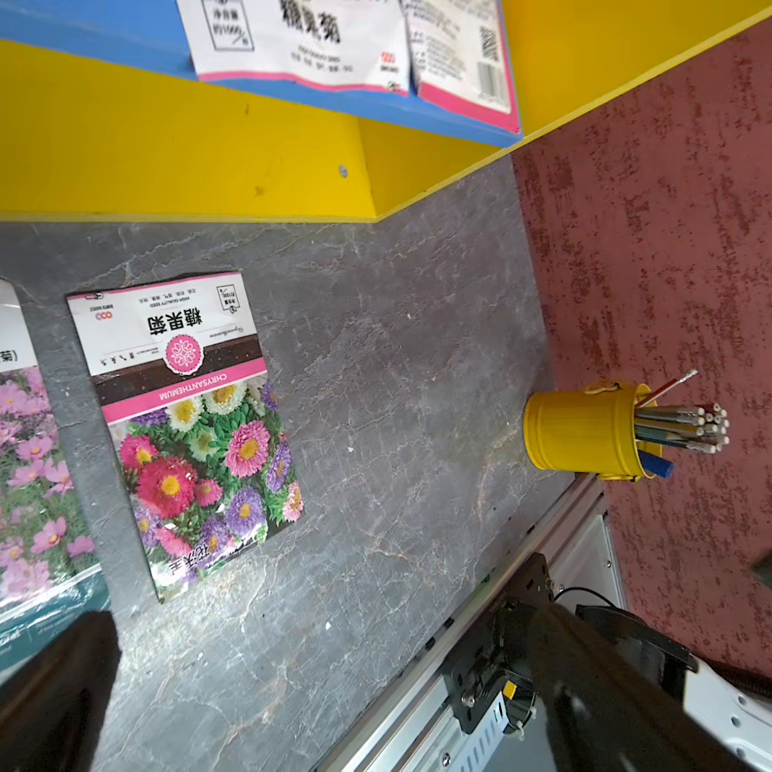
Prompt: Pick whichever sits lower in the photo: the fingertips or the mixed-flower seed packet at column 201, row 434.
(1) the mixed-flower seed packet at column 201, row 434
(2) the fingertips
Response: 2

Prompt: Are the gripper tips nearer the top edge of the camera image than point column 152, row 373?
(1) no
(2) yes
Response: 1

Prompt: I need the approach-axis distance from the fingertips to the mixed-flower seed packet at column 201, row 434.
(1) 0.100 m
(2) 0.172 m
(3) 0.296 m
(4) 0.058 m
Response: 2

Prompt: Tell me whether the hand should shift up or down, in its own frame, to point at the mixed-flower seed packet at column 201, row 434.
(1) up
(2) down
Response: 2

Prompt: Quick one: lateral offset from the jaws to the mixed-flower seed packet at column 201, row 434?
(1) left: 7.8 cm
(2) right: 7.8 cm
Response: 1

